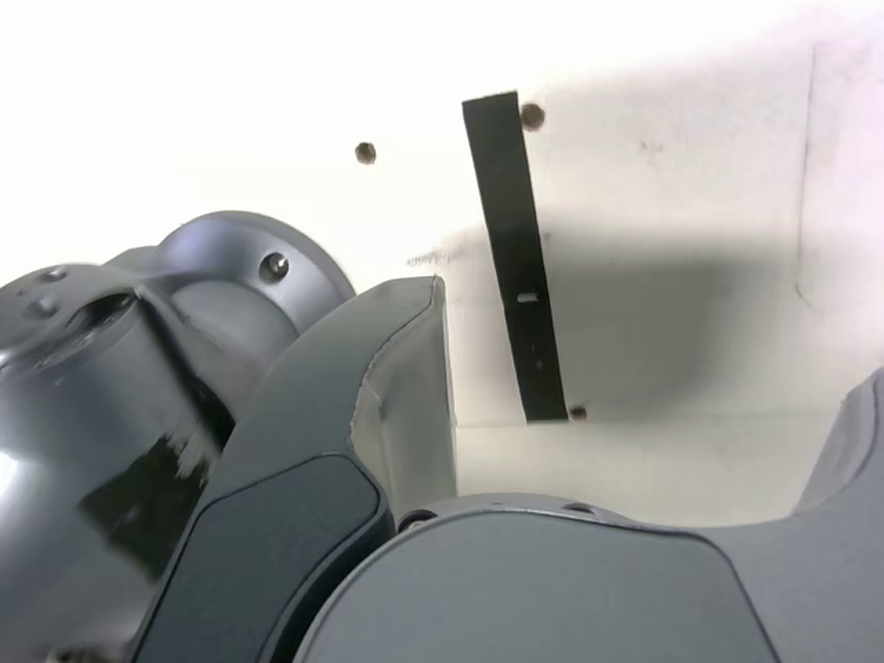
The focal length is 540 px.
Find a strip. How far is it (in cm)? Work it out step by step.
Pixel: (515, 258)
Opposite edges: (494, 264), (543, 255)
Apparent size = √((543 - 494)² + (264 - 255)²) = 50 px
Actual size ≈ 2.0 cm
Distance from the camera = focal length × actual size / apparent size = 540 × 2.0 / 50 = 21.6 cm
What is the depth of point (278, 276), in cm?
23.0
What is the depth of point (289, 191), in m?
0.224
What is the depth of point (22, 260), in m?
0.273
